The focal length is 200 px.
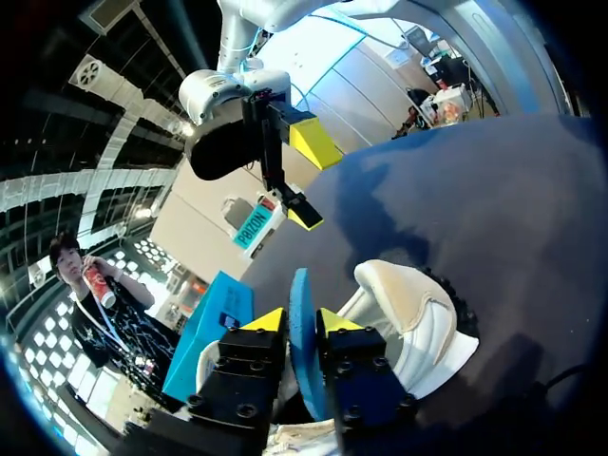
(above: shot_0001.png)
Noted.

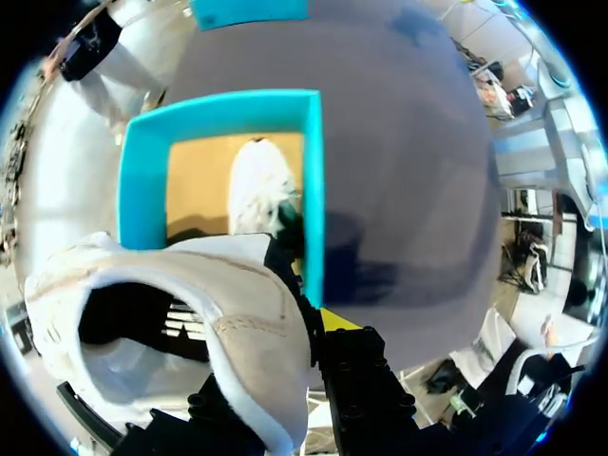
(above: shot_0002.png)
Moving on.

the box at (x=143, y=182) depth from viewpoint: 25.3 cm
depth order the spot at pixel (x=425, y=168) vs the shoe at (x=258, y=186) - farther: The spot at pixel (x=425, y=168)
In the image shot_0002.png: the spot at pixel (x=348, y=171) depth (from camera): 36.6 cm
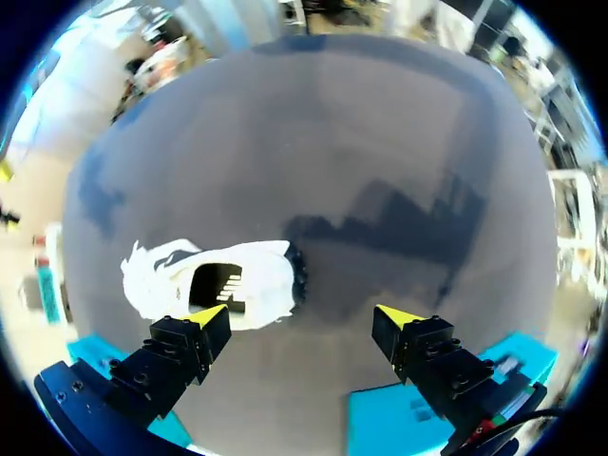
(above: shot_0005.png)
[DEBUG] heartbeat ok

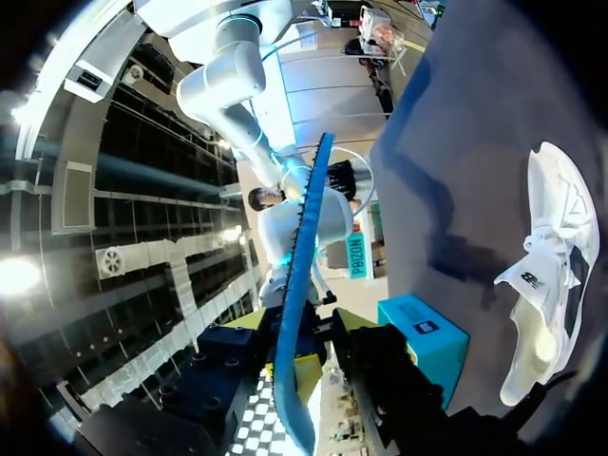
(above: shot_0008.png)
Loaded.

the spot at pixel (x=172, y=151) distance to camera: 434.8 cm
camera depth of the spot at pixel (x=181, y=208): 485.1 cm
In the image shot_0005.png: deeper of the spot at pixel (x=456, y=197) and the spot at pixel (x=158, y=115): The spot at pixel (x=158, y=115)
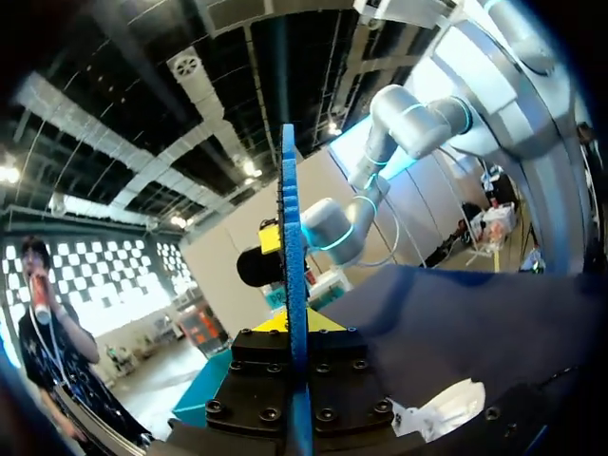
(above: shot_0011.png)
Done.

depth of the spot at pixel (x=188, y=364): 348.4 cm
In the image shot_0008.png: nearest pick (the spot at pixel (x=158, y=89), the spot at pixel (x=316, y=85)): The spot at pixel (x=316, y=85)
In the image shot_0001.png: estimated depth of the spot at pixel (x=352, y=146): 207.1 cm
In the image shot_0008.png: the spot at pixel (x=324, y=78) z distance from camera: 198.9 cm
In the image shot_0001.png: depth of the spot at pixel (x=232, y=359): 7.0 cm
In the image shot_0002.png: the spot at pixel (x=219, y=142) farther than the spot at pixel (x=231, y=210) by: 6.1 cm
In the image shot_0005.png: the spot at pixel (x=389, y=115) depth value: 23.6 cm
